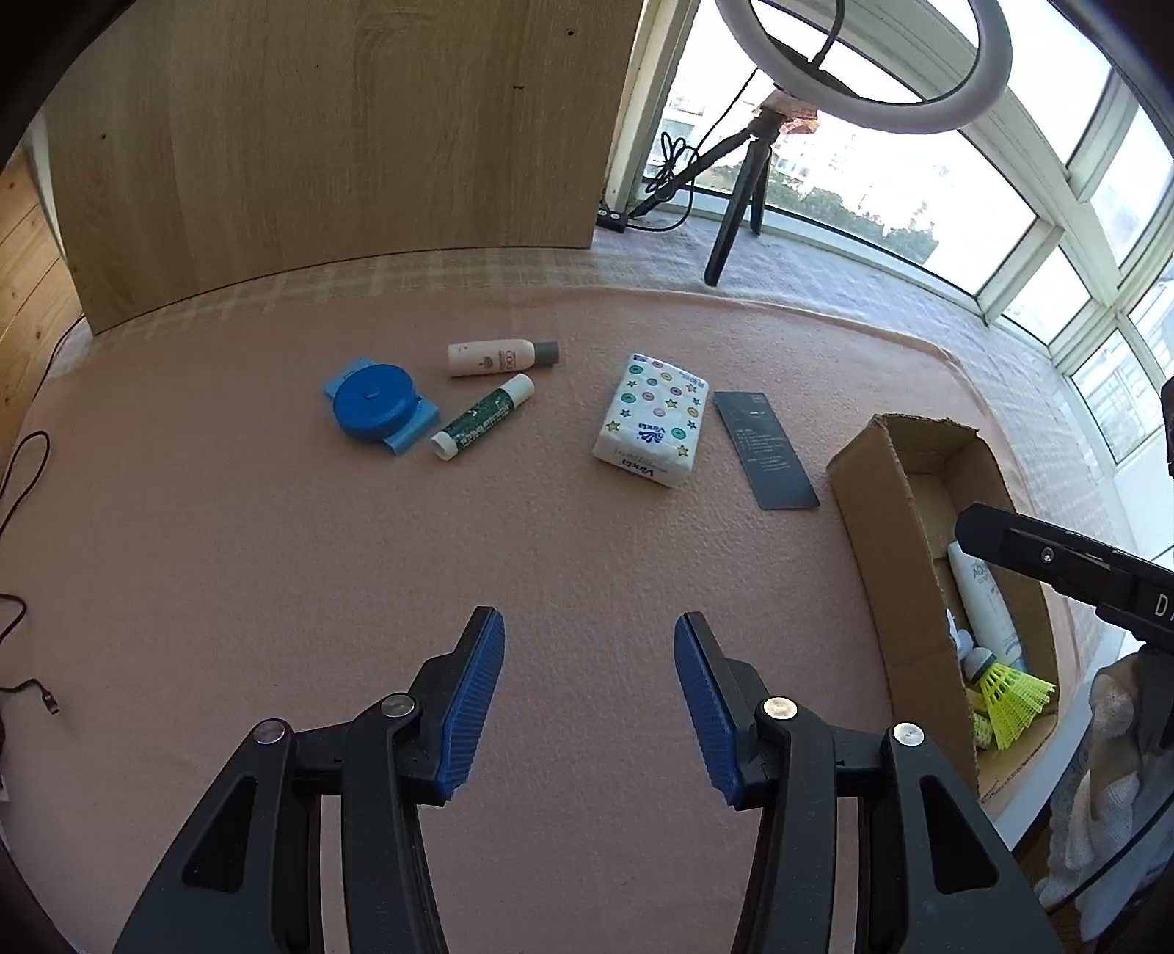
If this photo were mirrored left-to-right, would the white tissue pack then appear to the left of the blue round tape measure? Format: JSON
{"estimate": "yes"}
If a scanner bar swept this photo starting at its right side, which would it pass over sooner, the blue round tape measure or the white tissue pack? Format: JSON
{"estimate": "the white tissue pack"}
